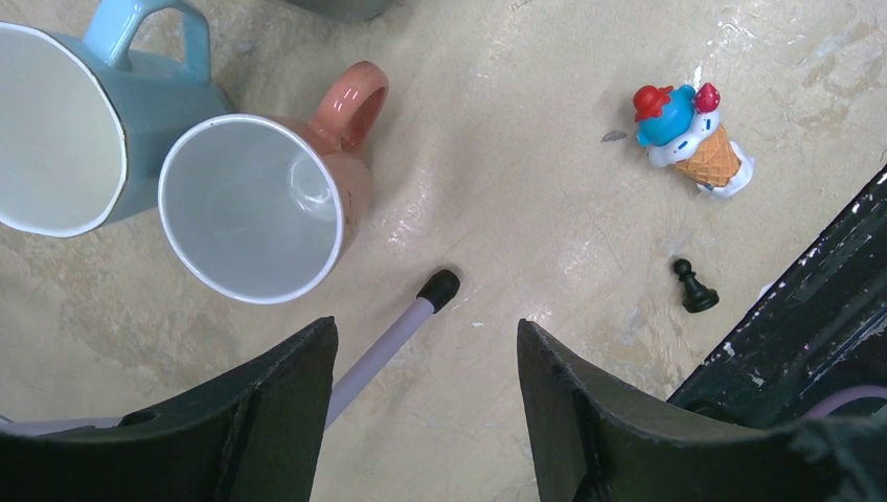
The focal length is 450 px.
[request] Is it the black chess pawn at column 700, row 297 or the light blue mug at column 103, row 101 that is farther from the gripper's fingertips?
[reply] The black chess pawn.
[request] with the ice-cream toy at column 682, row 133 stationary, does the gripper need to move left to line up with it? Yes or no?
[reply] No.
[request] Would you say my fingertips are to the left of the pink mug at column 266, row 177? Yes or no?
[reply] No.
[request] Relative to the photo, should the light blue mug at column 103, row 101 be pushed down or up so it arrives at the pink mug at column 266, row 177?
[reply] Down.
